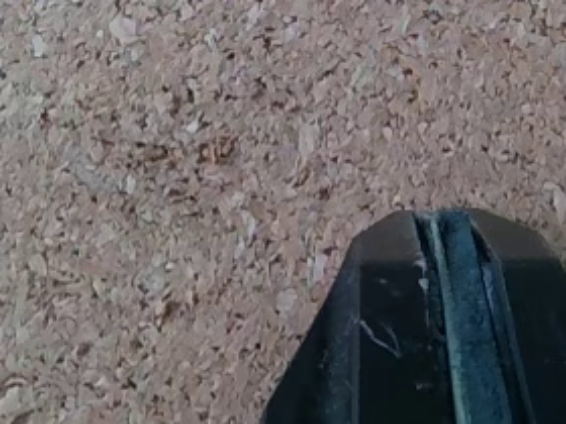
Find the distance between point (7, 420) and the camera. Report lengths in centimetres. 10.5
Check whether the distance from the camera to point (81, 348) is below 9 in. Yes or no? yes
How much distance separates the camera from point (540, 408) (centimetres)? 6.1
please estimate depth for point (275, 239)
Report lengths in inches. 4.3
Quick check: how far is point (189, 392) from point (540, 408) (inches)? 2.1
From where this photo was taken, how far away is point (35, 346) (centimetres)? 10.7
